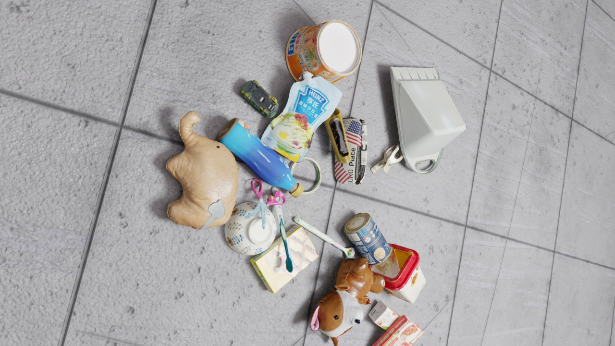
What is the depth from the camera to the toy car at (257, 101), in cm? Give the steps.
Edge pixels: (244, 84), (276, 114)
Actual size across the view ≈ 9.5 cm
Apparent size = √((276 - 244)² + (114 - 84)²) = 44 px
Focal length ≈ 440 px
Distance from the camera = focal length × actual size / apparent size = 440 × 9.5 / 44 = 95.0 cm
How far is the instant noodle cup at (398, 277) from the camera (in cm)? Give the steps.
Edge pixels: (371, 266), (414, 302)
Actual size across the view ≈ 14.3 cm
Apparent size = √((414 - 371)² + (302 - 266)²) = 56 px
Distance from the camera = focal length × actual size / apparent size = 440 × 14.3 / 56 = 112.4 cm
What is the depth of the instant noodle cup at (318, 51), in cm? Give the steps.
Edge pixels: (285, 51), (362, 51)
Actual size across the view ≈ 17.3 cm
Apparent size = 362 - 285 = 77 px
Distance from the camera = focal length × actual size / apparent size = 440 × 17.3 / 77 = 98.9 cm
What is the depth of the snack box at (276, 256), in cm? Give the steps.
Edge pixels: (260, 279), (310, 239)
Actual size across the view ≈ 14.4 cm
Apparent size = √((310 - 260)² + (279 - 239)²) = 64 px
Distance from the camera = focal length × actual size / apparent size = 440 × 14.4 / 64 = 99.0 cm
